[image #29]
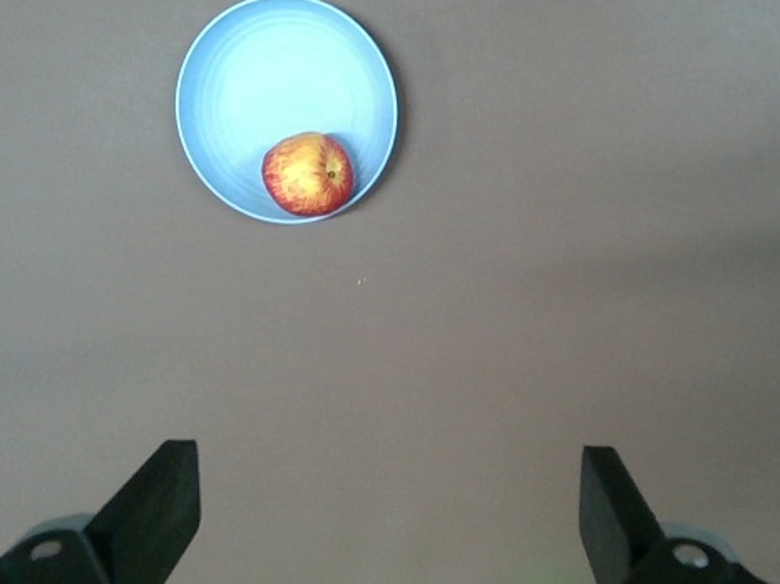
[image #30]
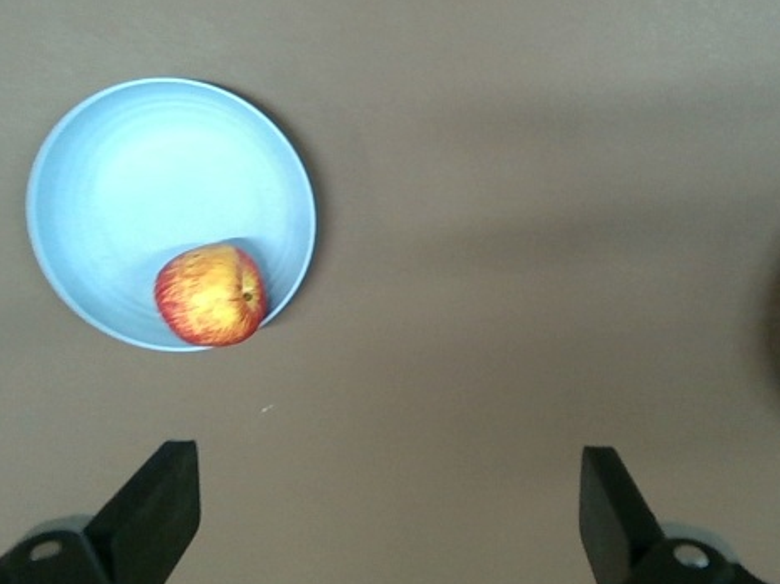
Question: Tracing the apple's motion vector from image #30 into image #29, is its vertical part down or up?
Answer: Up.

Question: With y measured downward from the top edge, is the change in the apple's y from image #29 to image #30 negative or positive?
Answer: Positive.

